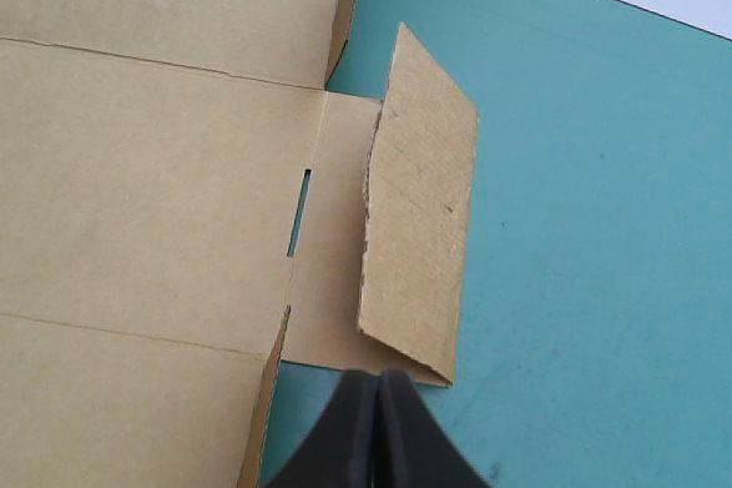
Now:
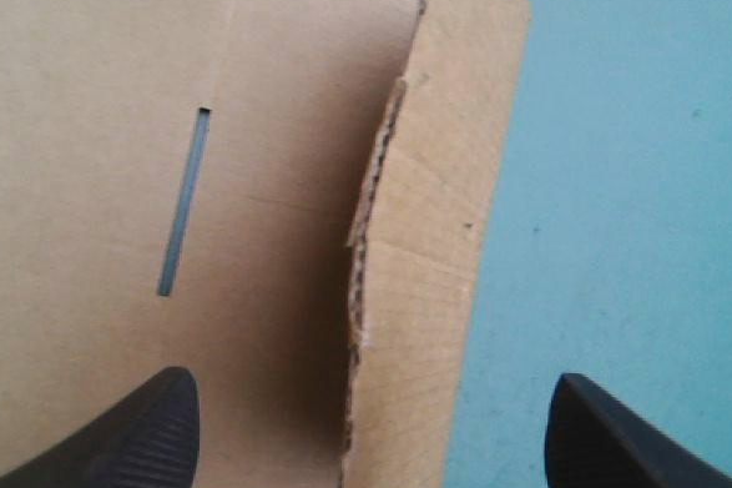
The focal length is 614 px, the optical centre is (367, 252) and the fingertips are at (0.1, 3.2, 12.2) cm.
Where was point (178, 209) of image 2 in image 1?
[296, 217]
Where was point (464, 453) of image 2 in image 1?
[471, 354]
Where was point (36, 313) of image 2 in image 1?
[230, 265]
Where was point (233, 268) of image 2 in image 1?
[324, 244]
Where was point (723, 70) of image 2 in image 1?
[617, 130]
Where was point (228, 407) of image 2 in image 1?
[324, 314]
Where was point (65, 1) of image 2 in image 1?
[244, 129]
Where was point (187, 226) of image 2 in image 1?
[300, 224]
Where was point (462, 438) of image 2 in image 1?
[468, 345]
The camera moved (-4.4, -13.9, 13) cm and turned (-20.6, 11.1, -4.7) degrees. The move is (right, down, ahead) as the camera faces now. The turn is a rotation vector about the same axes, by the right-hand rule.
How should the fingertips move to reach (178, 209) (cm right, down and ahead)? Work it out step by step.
Same point in image 1: (296, 217)
Lens distortion: small
Corrected for the turn = (296, 217) rotated by (20.6, -11.1, 4.7) degrees = (170, -40)
Shift in y = -40 - 209 = -249 px
Pixels from centre = -40 - 252 = -292 px
Depth = (focal length * move down - pixels from centre * move ahead) / shift = (614 * (-13.9) - (-292) * 13) / (-249) = (-8534.6 - (-3796)) / (-249) = -4738.6 / (-249) = 19.0 cm
Right of the camera = (x - centre x) * depth / focal length = (178 - 367) * 19.0 / 614 = -5.8 cm
Down from the camera = (y - centre y) * depth / focal length = (209 - 252) * 19.0 / 614 = -1.3 cm
From the fingertips = (right, down, depth) - fingertips = (-5.8, -1.3, 19.0) - (0.1, 3.2, 12.2) = (-5.9, -4.5, 6.8) cm
If I closed now, would that point be between the fingertips? no
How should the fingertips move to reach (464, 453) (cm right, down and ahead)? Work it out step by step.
Same point in image 1: (471, 354)
Lens distortion: small
Corrected for the turn = (471, 354) rotated by (20.6, -11.1, 4.7) degrees = (351, 134)
Shift in y = 134 - 453 = -319 px
Pixels from centre = 134 - 252 = -118 px
Depth = (focal length * move down - pixels from centre * move ahead) / shift = (614 * (-13.9) - (-118) * 13) / (-319) = (-8534.6 - (-1534)) / (-319) = -7000.6 / (-319) = 21.9 cm
Right of the camera = (x - centre x) * depth / focal length = (464 - 367) * 21.9 / 614 = 3.5 cm
Down from the camera = (y - centre y) * depth / focal length = (453 - 252) * 21.9 / 614 = 7.2 cm
From the fingertips = (right, down, depth) - fingertips = (3.5, 7.2, 21.9) - (0.1, 3.2, 12.2) = (3.4, 4.0, 9.7) cm
If I closed now, would that point be between the fingertips? no
